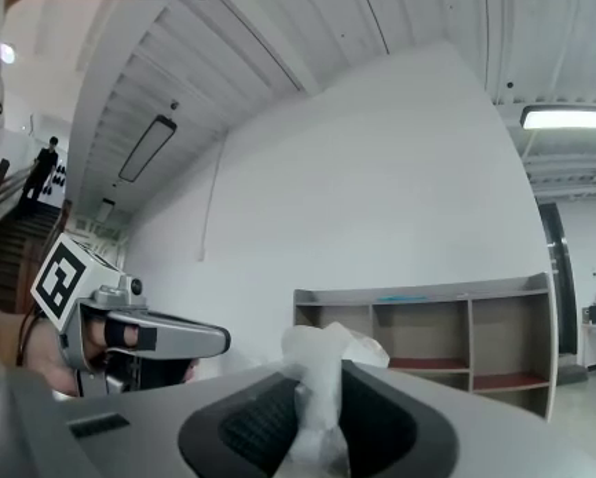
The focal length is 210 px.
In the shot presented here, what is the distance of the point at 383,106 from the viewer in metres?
1.026

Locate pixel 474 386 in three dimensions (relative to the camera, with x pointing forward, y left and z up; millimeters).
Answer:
(403, -529, -447)

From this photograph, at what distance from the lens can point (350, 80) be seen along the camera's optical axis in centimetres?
125.4

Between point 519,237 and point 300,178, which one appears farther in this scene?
point 300,178

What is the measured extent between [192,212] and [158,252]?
73.6 centimetres

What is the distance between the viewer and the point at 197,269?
1565 mm

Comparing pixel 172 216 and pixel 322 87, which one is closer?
pixel 322 87

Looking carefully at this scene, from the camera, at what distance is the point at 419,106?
2.949 feet

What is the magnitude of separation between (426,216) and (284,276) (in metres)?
0.723

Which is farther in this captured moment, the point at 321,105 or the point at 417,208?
the point at 321,105

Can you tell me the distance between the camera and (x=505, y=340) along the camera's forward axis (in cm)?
43.7

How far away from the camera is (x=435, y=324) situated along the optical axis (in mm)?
606

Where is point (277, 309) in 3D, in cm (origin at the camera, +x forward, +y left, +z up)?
(102.6, 11.1, -35.5)

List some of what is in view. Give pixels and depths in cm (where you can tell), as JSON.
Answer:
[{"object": "tissues", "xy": [315, 379]}, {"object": "shelf", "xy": [438, 325], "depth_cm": 59.9}]

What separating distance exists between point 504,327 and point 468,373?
228 mm

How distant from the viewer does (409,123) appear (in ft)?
2.962

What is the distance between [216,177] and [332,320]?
62.26 inches

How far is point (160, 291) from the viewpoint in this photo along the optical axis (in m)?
1.918
